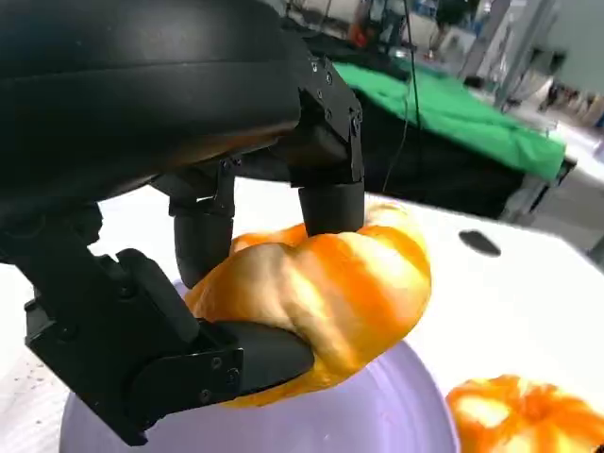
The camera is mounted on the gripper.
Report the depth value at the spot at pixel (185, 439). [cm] 18.4 cm
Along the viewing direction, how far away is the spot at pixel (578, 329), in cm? 37.8 cm
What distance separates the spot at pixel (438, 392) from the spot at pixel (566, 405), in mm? 79 mm
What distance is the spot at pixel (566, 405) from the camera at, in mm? 223 mm
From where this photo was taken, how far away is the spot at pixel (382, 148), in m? 0.728 m
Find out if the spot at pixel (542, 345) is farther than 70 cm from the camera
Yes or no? No
